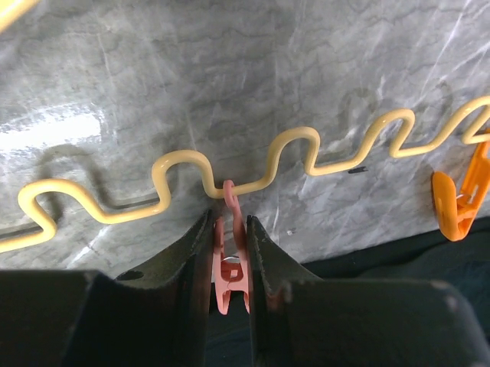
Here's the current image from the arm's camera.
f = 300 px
L/R of the orange clip located at (456, 212) w.r.t. gripper: right
fingertip distance (the red clip located at (230, 274)): 32 mm
